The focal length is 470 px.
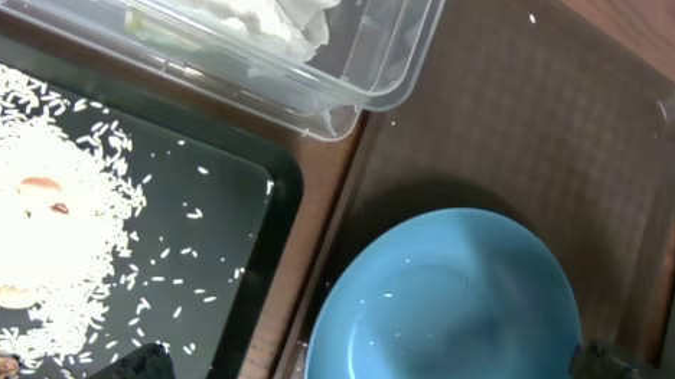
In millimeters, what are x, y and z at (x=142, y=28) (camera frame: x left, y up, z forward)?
(106, 88, 265)

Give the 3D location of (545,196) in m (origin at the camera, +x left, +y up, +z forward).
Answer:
(-0.171, -0.006, 0.371)

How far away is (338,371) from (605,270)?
25.3 cm

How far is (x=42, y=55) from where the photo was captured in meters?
0.26

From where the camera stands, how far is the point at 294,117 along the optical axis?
30.4cm

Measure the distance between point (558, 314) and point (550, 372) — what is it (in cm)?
4.2

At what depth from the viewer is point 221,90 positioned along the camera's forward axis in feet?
0.95

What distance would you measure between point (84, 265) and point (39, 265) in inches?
0.83

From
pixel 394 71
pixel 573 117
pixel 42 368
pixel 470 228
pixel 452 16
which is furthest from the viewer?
pixel 573 117

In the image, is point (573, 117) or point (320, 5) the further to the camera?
point (573, 117)

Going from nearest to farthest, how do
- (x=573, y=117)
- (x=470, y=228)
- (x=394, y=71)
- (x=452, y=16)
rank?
(x=394, y=71), (x=470, y=228), (x=452, y=16), (x=573, y=117)

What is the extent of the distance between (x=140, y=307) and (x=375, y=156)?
17.4 cm

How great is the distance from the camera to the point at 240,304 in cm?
29.1

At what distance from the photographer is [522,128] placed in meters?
0.37

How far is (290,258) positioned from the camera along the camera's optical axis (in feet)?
1.00

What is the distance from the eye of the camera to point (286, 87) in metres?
0.28

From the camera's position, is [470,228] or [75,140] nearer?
[75,140]

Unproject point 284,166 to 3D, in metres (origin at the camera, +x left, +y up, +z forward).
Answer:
(0.032, 0.014, 0.297)

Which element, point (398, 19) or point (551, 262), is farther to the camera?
point (551, 262)

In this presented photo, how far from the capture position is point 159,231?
27.9 cm

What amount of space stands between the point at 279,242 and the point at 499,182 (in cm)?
17.9

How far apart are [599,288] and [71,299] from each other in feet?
1.29

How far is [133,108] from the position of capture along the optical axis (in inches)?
10.83
